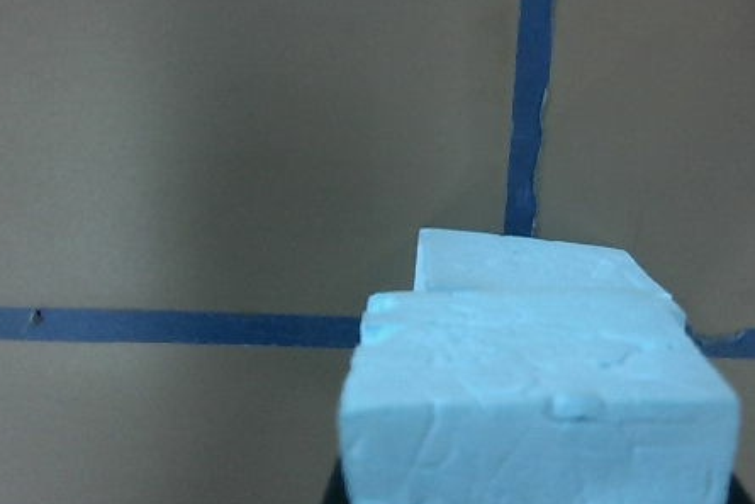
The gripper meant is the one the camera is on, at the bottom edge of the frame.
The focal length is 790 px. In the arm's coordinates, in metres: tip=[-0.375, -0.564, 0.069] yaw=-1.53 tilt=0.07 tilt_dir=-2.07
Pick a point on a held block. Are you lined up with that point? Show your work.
Held block: at (538, 453)
Spot straight below the gripper: (527, 482)
Error right in the image: about -0.002 m
Error up in the image: about 0.022 m
Image right, in the arm's axes = (cos(yaw), sin(yaw)) = (cos(-1.53), sin(-1.53)) = (0.041, -0.999)
Image up, in the arm's axes = (-sin(yaw), cos(yaw)) = (0.999, 0.041)
Move = error right * image right + error up * image up = -0.002 * (0.041, -0.999) + 0.022 * (0.999, 0.041) = (0.022, 0.003) m
Target = tip + move = (-0.375, -0.564) + (0.022, 0.003) = (-0.353, -0.561) m
Distance to move = sqrt(0.022^2 + 0.003^2) = 0.022 m
Lined up (within 0.02 m)? 0.022 >= 0.02, so no
